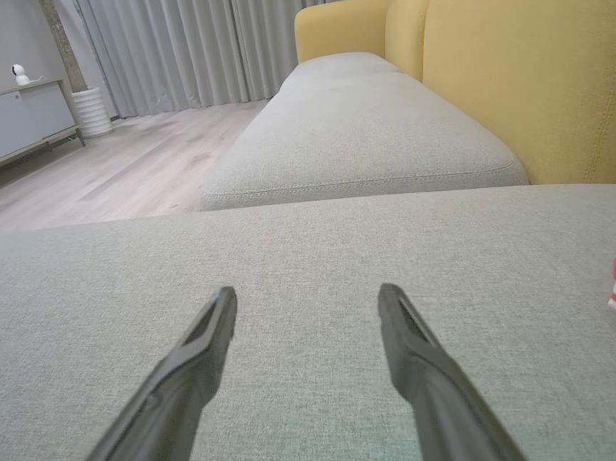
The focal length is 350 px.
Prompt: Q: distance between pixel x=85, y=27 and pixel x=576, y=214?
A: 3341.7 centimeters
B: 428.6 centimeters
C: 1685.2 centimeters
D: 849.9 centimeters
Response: B

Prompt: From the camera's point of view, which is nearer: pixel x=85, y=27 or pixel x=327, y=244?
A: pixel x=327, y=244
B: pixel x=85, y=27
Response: A

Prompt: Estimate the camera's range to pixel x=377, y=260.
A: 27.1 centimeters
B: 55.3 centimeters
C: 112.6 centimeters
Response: A

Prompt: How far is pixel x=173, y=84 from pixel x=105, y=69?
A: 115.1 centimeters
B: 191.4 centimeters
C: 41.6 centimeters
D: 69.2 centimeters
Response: D

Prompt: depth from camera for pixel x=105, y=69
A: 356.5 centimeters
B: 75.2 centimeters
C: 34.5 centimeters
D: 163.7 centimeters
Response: A

